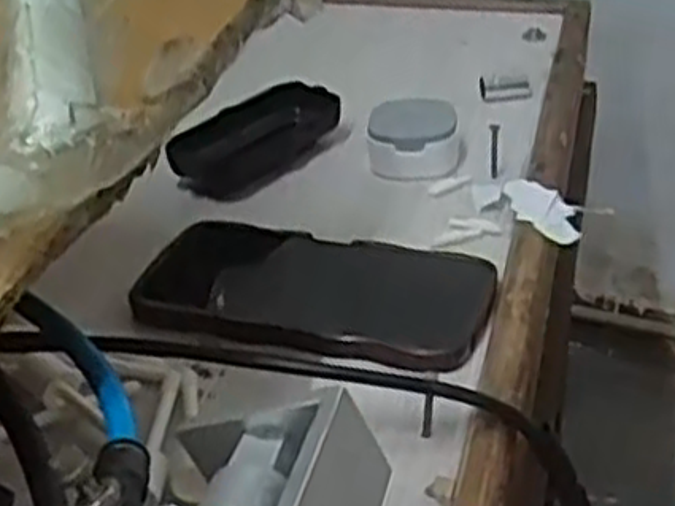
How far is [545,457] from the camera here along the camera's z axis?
1.422 feet

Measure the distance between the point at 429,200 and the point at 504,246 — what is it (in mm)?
66

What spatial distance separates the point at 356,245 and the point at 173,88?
197mm

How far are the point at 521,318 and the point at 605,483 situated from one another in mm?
955

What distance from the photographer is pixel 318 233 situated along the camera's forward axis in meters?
0.567

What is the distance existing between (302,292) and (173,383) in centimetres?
7.8

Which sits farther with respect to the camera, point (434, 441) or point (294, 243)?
point (294, 243)

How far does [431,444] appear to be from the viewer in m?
0.431

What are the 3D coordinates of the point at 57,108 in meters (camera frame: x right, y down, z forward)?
(-0.084, -0.043, 0.322)

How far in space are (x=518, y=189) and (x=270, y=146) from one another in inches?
5.90

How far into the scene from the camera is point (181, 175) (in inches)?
24.67

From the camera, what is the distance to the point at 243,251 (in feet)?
1.765

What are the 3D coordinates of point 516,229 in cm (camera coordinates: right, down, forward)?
(9.4, -1.3, 55.5)

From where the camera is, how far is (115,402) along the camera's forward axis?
12.34 inches

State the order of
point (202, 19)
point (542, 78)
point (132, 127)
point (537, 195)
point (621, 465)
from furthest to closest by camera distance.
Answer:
point (621, 465), point (542, 78), point (537, 195), point (202, 19), point (132, 127)

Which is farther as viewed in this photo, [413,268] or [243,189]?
[243,189]

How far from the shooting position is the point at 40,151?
1.018 ft

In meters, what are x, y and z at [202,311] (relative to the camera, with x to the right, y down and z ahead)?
(-0.064, 0.028, 0.507)

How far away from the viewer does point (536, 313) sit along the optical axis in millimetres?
497

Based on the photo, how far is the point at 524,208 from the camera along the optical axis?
0.569 metres

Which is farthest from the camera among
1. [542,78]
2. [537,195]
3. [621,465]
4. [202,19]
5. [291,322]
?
[621,465]

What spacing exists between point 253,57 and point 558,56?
0.745ft

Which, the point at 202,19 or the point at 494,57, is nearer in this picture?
the point at 202,19
